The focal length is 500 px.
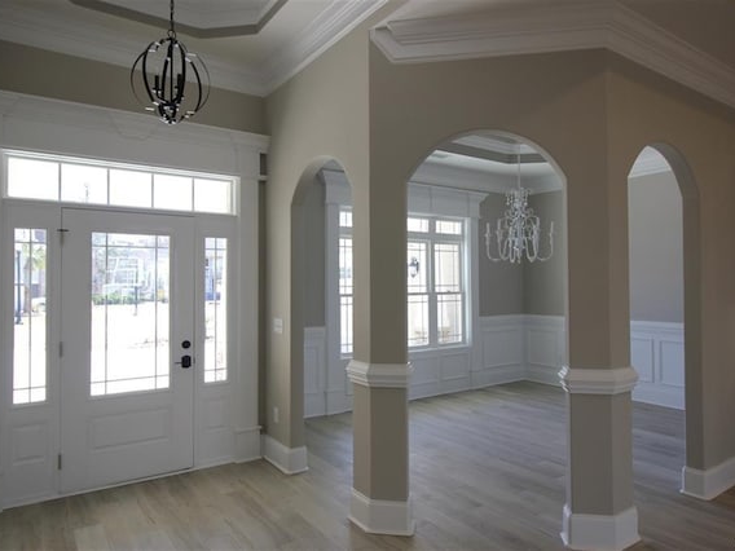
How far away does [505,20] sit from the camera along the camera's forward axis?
3028mm

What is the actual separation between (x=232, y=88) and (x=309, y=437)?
3429 mm

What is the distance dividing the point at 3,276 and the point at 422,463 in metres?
3.53

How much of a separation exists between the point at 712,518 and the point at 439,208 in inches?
184

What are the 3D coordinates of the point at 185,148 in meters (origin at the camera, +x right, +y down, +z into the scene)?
(-1.51, -1.06, 4.22)

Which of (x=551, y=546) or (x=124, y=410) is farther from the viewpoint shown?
(x=124, y=410)

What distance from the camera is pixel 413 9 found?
9.93ft

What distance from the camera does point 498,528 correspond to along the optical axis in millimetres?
3202

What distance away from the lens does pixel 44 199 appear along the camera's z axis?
374 centimetres

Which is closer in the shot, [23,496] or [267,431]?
[23,496]

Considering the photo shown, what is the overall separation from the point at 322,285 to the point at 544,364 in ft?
12.5

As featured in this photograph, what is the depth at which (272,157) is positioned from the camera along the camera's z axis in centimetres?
455

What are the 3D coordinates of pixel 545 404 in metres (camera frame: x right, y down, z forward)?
(2.27, 1.64, 6.38)

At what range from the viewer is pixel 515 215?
19.1 feet

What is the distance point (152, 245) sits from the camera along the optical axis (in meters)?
4.14

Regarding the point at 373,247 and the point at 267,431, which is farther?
the point at 267,431

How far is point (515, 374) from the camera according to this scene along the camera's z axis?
25.7 ft

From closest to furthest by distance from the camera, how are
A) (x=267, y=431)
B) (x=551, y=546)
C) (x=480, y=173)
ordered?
(x=551, y=546)
(x=267, y=431)
(x=480, y=173)

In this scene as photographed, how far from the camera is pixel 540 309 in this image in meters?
7.78

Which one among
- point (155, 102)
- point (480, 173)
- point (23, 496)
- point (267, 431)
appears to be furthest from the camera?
point (480, 173)

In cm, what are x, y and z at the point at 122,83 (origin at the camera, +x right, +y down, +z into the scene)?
(-192, -150, 397)

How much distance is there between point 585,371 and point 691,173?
1802 mm

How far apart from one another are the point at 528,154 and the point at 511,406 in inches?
131
